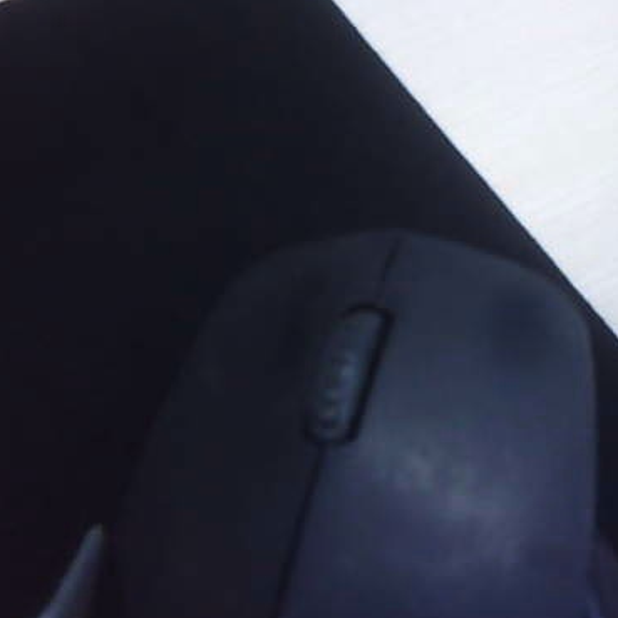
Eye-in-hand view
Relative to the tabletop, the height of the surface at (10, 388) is 0.00 meters.
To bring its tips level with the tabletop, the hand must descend 0.03 meters.
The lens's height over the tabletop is 0.13 meters.
